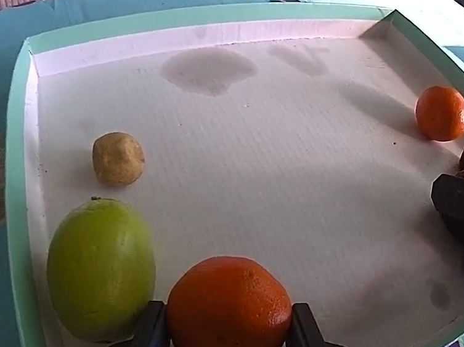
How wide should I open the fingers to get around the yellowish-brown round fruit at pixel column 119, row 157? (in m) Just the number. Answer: 0.023
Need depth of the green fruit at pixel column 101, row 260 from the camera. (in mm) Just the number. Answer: 114
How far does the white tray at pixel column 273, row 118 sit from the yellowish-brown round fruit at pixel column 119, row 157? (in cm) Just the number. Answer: 9.4
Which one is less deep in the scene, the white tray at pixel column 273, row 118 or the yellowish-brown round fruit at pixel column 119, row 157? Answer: yellowish-brown round fruit
